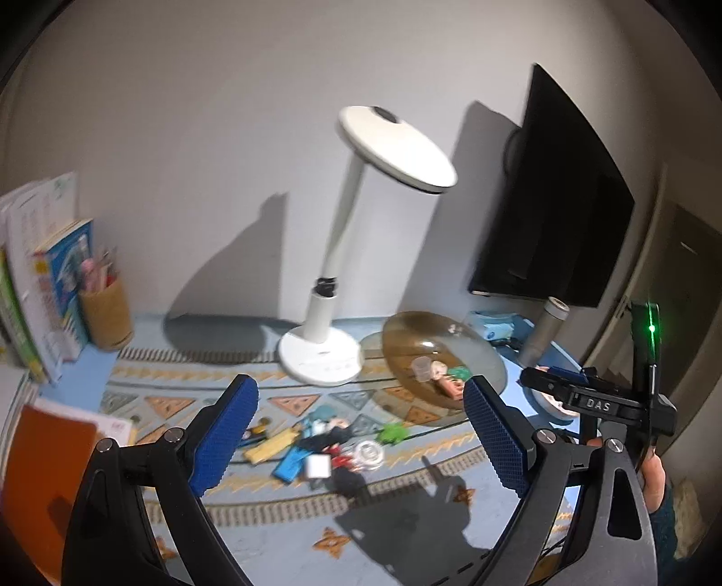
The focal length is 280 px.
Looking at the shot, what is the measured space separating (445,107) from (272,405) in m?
0.618

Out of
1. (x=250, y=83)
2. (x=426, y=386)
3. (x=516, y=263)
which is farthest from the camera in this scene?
(x=516, y=263)

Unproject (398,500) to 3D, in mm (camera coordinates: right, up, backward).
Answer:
(54, -262, -293)

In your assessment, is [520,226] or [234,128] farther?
[520,226]

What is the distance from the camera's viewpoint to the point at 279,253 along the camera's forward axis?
19.27 inches

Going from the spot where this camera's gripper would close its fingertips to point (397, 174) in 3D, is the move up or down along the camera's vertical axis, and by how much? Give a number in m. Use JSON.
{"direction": "up", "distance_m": 0.158}

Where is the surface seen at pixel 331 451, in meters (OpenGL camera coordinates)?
(-0.032, -0.187, -0.306)

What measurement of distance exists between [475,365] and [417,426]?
235 mm

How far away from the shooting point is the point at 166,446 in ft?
0.200

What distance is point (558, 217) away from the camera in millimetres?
537

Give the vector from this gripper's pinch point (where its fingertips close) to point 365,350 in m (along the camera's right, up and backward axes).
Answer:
(0.017, -0.069, -0.435)

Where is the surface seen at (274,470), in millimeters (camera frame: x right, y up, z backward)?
(-104, -211, -286)

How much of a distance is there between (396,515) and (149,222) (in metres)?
0.585

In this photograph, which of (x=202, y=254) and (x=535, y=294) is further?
(x=535, y=294)

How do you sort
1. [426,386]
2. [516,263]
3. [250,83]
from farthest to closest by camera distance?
[516,263]
[426,386]
[250,83]

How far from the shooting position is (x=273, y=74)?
0.315m

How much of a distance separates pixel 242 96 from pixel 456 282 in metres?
0.626

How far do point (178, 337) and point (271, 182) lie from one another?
0.328 metres

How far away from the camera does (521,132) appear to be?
41.0 cm

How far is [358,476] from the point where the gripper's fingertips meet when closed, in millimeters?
243

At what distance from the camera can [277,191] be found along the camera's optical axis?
429mm

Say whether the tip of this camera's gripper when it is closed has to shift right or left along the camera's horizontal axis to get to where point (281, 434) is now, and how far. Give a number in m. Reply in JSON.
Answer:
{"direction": "left", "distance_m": 0.103}

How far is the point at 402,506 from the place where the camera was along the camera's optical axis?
284 millimetres

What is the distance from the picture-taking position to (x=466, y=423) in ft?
1.441

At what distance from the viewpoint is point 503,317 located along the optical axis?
71.3 centimetres

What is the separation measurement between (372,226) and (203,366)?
1.317 ft
